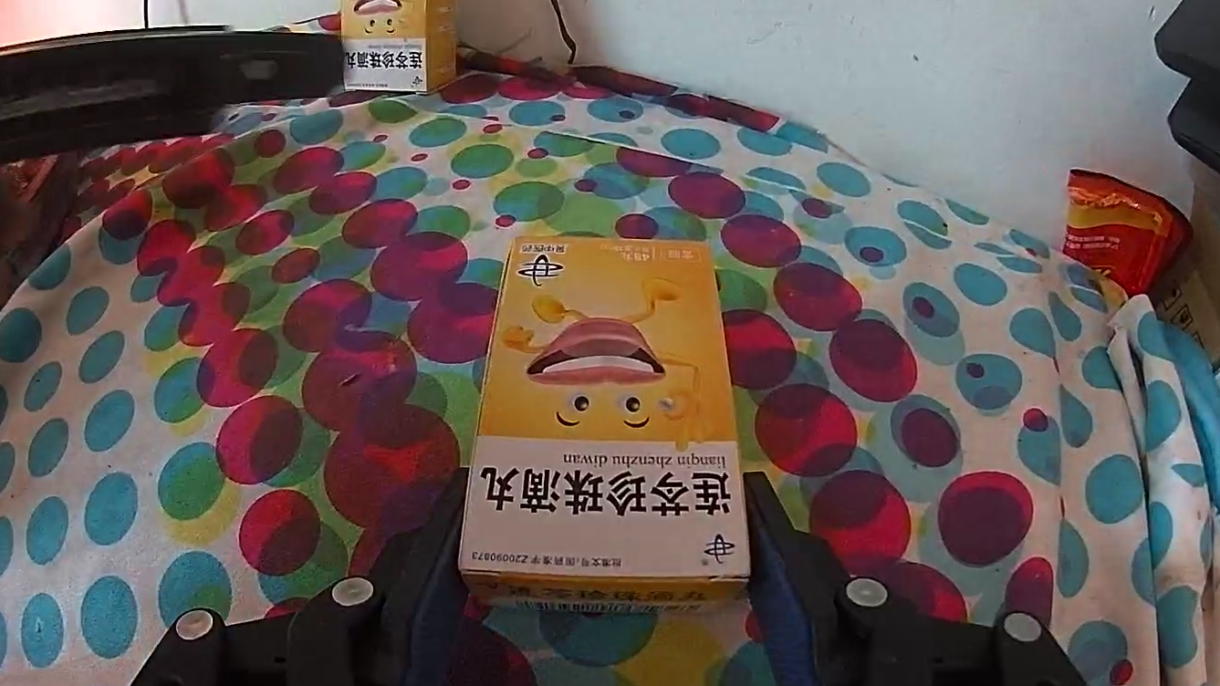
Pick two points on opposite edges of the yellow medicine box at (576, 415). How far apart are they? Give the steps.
Actual size ≈ 4.9 cm
Edges: (479, 411), (735, 423)
Size in pixels = sqrt((735 - 479)^2 + (423 - 411)^2) = 256 px
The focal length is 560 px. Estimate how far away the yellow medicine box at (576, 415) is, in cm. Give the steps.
Depth = focal length * actual size / size in pixels = 560 * 4.9 / 256 = 10.7 cm
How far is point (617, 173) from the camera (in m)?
0.206
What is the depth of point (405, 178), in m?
0.201
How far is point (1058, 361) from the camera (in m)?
0.155
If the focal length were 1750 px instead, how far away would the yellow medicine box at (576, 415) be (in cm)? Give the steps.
Depth = focal length * actual size / size in pixels = 1750 * 4.9 / 256 = 33.5 cm
